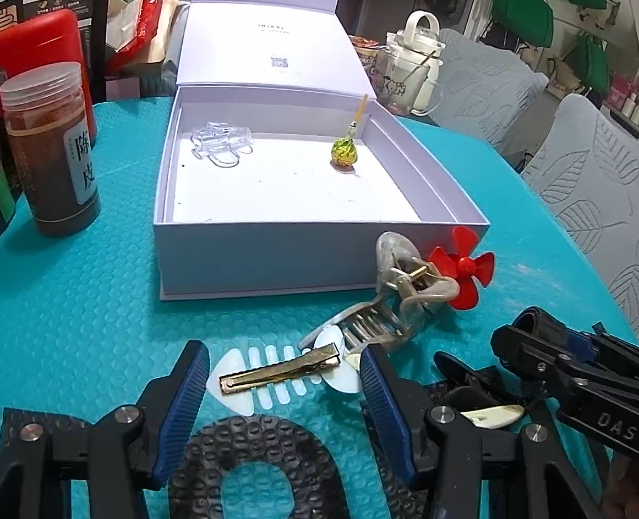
Q1. What depth would a depth sensor at the camera report for the brown jar near <54, 147> (mm)?
A1. Roughly 152 millimetres.

Q2. In this picture, how far from the camera is the spot at <169, 25> (mm)?
A2. Roughly 325 millimetres.

Q3. Q: distance between the white box near <316, 268> and the brown jar near <54, 147> (mm)?
A3. Roughly 182 millimetres.

